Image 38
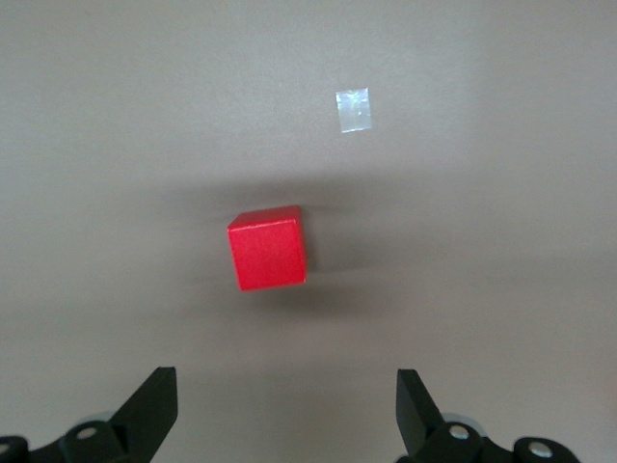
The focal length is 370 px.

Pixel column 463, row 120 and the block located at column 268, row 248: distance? around 181mm
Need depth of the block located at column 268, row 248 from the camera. around 267mm
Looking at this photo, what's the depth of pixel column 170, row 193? around 304mm
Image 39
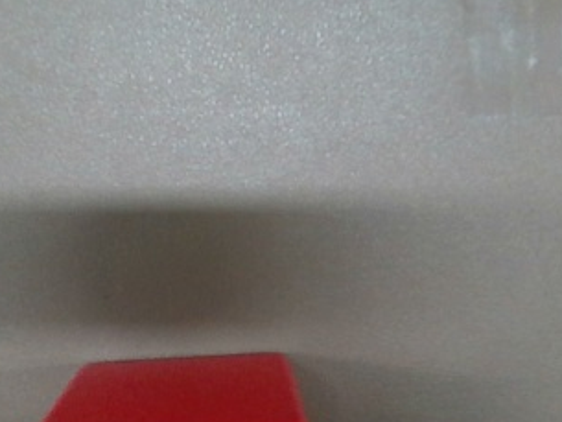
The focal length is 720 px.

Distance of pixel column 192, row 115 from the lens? around 161mm
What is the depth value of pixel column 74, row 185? around 159mm
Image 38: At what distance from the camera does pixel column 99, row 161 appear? around 296mm
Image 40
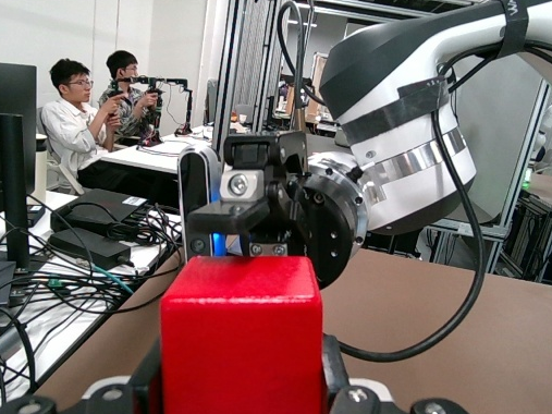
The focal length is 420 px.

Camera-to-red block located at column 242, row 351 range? around 126mm
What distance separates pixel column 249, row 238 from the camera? around 245mm
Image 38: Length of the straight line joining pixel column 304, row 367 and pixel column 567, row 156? around 286mm
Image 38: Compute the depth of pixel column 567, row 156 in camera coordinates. around 298mm
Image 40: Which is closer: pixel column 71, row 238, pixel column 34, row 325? pixel column 34, row 325
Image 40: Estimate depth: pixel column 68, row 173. around 2297mm
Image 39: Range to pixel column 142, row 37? around 159mm
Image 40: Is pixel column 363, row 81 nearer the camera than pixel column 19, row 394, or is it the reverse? pixel column 363, row 81
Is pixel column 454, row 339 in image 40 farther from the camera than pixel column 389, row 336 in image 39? yes
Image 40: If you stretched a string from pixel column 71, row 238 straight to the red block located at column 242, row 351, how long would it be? around 996mm
